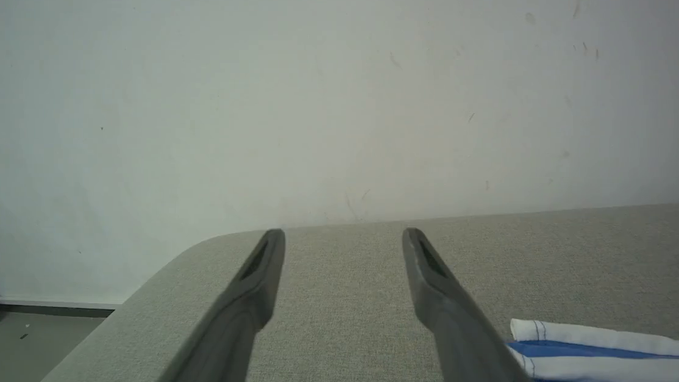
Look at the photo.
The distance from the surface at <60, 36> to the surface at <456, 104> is 739 millimeters.
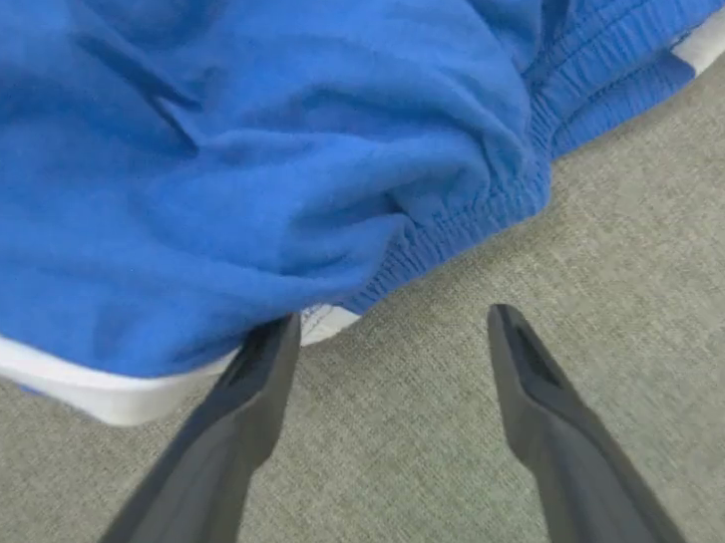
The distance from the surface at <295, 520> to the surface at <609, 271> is 123 millimeters.
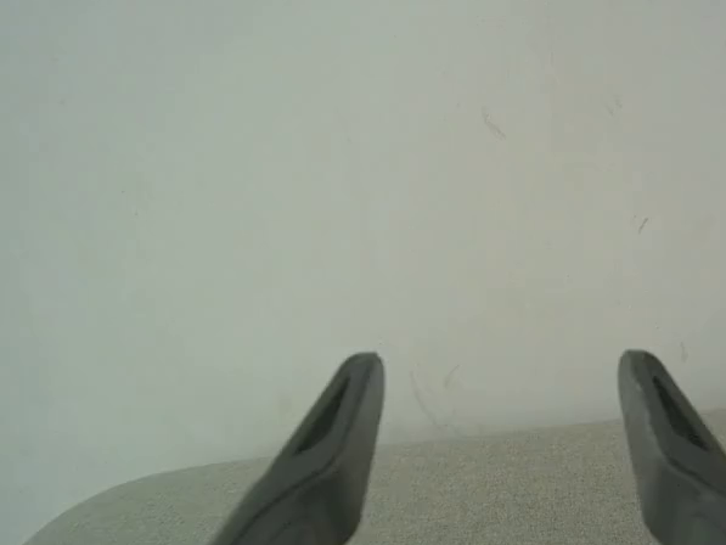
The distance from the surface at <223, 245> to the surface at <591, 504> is 392 millimeters.
